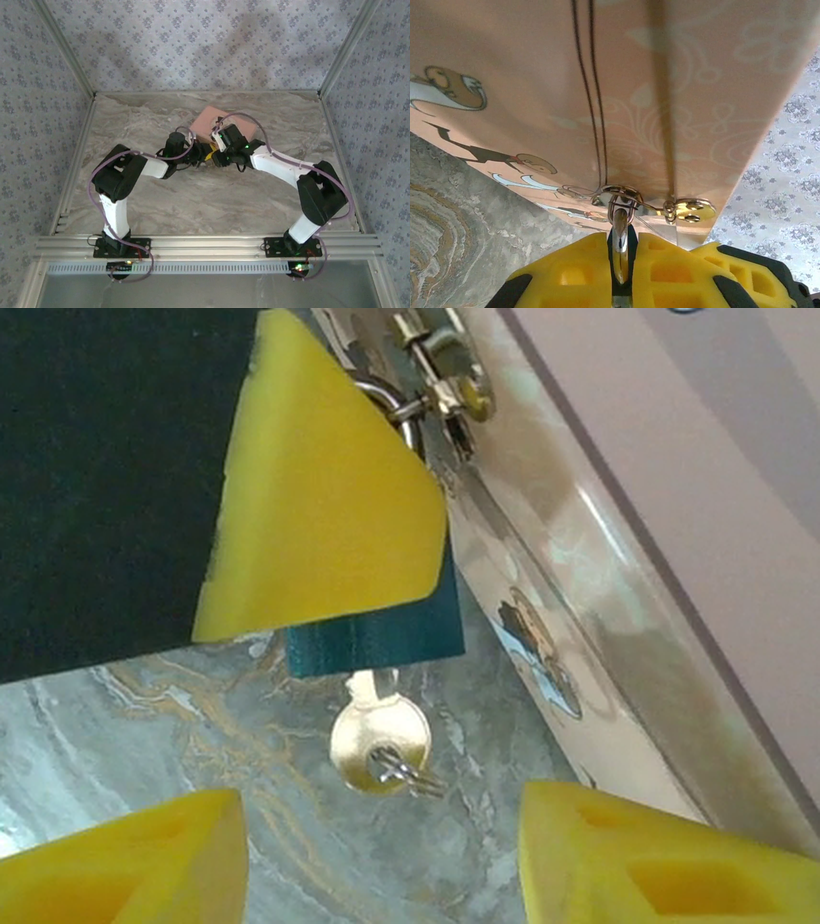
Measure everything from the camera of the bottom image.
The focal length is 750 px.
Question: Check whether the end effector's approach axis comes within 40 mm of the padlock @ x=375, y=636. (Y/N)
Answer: Y

